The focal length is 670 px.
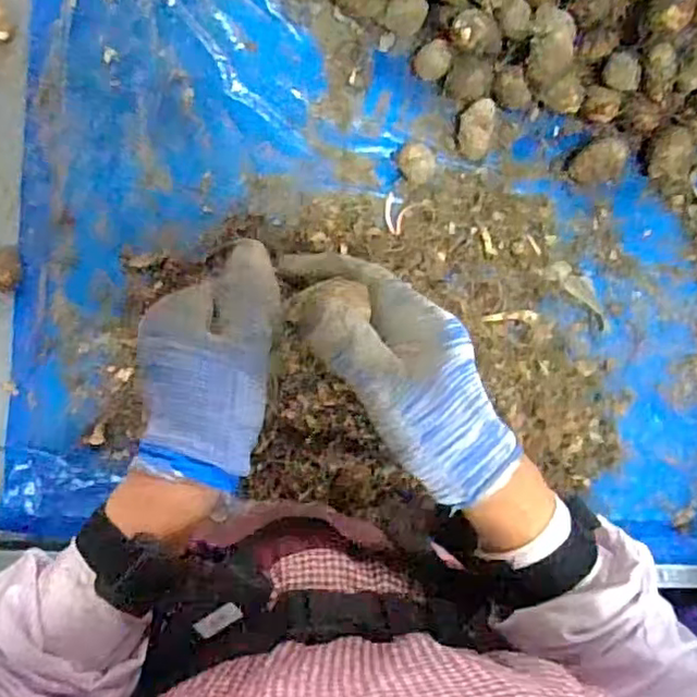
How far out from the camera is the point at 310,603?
0.38 m

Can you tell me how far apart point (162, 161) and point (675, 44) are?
47.1 centimetres

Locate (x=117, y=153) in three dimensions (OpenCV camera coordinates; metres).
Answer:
(-0.205, -0.173, 0.592)

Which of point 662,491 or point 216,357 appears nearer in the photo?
point 216,357

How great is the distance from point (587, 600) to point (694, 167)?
19.34 inches

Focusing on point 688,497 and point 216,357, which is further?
point 688,497

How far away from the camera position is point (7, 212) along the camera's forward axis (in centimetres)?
57.7

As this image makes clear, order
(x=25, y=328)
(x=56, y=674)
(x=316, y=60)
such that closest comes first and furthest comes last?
(x=56, y=674), (x=25, y=328), (x=316, y=60)

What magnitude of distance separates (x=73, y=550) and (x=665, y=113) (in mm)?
625

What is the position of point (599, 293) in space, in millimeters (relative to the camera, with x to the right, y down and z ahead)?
(242, -53, 644)

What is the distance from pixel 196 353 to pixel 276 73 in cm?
37.9

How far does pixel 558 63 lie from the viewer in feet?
1.93

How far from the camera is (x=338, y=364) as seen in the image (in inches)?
13.34

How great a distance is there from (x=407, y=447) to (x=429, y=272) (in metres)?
0.29

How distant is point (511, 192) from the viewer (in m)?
0.64

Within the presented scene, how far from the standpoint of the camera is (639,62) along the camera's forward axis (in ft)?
2.00

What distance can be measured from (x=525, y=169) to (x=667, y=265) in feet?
0.56

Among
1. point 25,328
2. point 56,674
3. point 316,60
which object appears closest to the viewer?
point 56,674

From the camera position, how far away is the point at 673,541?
640 millimetres

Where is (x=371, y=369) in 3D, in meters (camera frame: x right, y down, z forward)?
(0.012, 0.011, 0.341)

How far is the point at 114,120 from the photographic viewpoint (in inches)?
23.44

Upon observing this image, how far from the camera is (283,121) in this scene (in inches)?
24.28

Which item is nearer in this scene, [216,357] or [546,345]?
[216,357]
